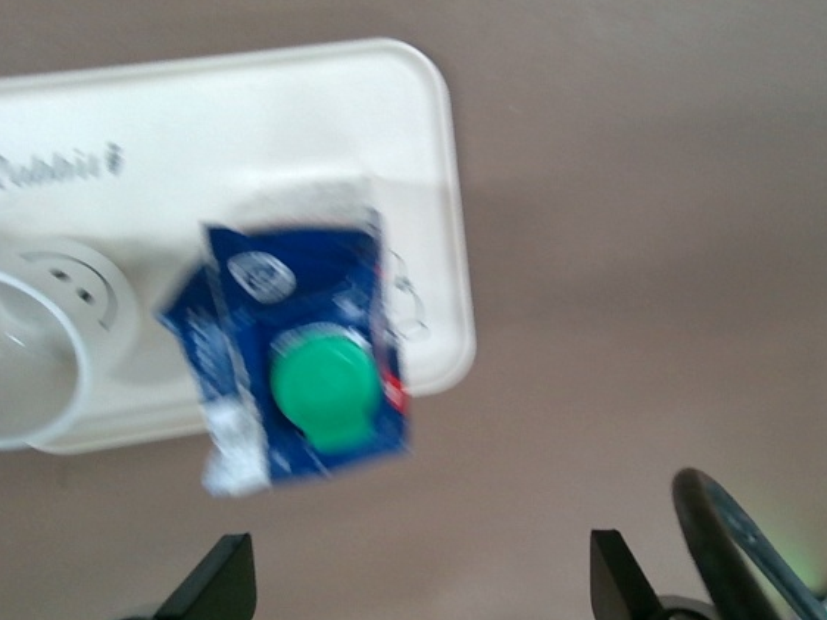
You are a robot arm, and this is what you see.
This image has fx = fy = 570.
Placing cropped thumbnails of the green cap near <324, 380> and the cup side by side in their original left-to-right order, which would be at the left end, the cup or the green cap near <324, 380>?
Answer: the cup
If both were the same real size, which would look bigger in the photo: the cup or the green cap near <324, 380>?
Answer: the green cap
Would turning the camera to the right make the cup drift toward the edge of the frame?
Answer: yes
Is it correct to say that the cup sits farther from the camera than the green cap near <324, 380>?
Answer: yes
